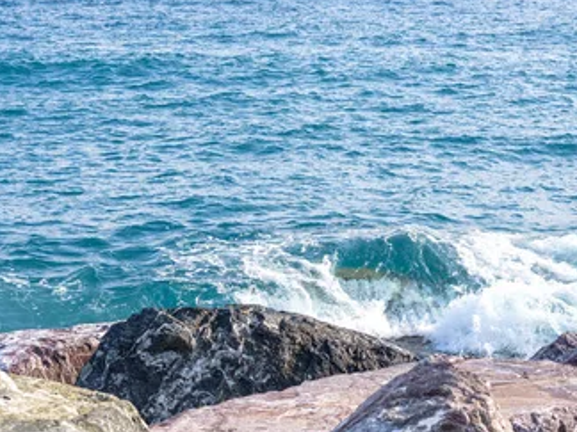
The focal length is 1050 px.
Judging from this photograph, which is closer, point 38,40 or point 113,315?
point 113,315

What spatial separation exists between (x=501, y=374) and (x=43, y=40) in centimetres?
4714

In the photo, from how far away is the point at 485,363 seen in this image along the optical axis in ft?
29.4

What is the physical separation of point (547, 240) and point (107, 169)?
1124cm

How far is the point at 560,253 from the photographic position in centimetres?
2072

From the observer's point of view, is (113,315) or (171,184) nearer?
(113,315)

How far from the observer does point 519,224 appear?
22370 millimetres

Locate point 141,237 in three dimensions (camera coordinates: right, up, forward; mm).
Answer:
(-2990, -435, 21245)

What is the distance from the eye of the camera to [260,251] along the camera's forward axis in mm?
20370

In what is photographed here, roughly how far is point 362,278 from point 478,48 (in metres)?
34.4

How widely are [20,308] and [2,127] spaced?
15.2 meters

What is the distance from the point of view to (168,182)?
2539 centimetres

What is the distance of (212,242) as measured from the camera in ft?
69.0

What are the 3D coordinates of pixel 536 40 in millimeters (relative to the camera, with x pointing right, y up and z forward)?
(13060, 9284, 55335)

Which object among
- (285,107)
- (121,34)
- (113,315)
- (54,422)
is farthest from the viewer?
(121,34)

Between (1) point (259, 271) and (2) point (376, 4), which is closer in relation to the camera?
(1) point (259, 271)

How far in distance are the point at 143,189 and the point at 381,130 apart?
9739mm

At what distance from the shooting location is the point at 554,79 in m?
42.5

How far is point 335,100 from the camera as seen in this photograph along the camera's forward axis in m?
37.1

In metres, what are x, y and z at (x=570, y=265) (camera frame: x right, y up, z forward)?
(5.34, -0.94, 20.15)

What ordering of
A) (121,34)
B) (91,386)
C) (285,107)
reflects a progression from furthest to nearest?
(121,34)
(285,107)
(91,386)

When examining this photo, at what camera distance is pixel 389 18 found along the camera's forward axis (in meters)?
67.0

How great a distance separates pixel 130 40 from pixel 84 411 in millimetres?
48708
